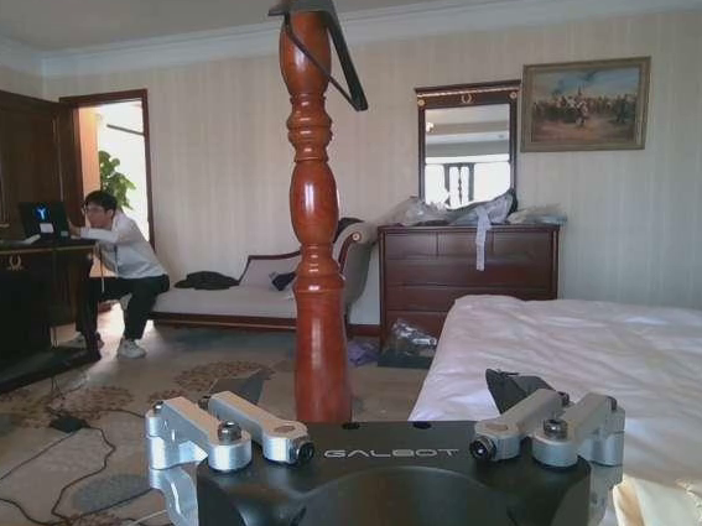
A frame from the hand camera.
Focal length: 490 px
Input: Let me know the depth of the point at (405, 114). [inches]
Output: 147.2 in
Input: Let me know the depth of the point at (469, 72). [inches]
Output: 141.7 in
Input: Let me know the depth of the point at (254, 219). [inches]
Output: 162.5 in
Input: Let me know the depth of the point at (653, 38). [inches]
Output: 129.2 in
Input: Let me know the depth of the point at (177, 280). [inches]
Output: 171.8 in
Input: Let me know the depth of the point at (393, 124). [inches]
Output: 148.4 in
